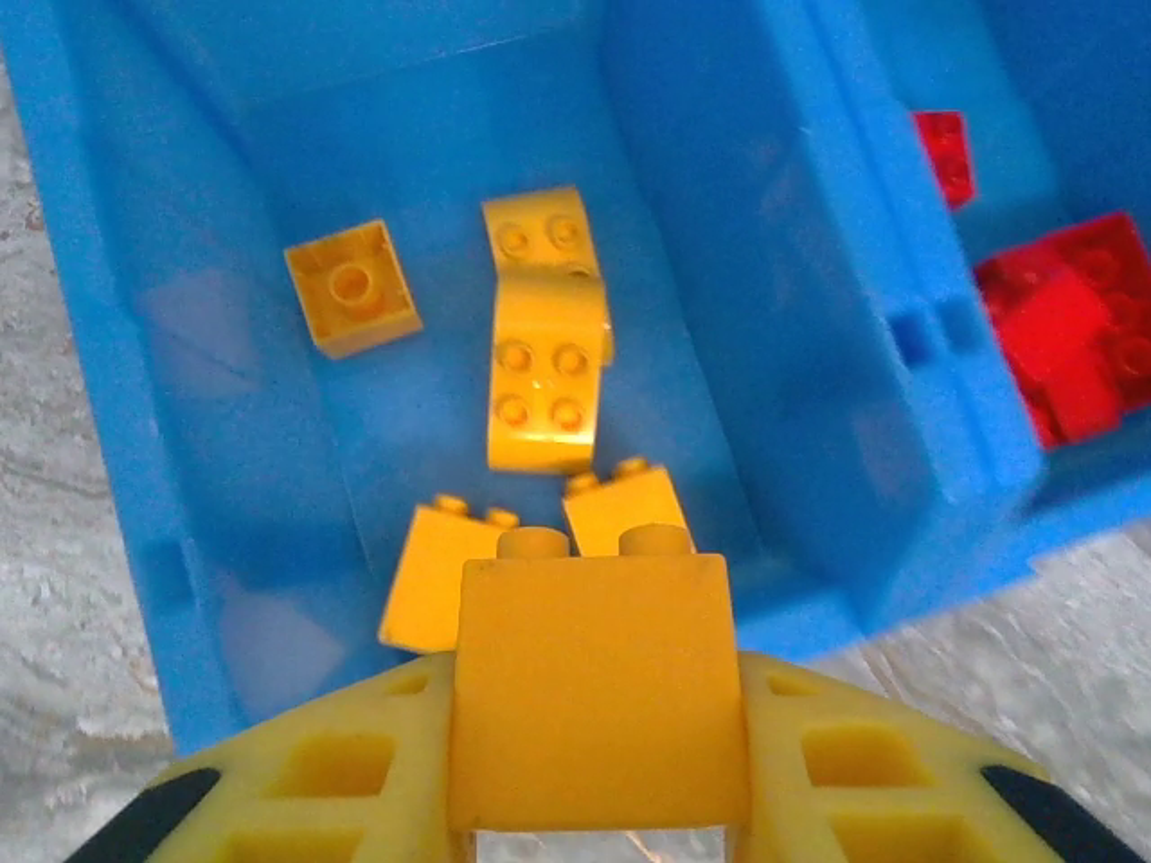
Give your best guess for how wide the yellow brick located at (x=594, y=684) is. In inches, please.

Approximately 1.2in.

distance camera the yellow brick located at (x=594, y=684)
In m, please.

Estimated at 0.073m.

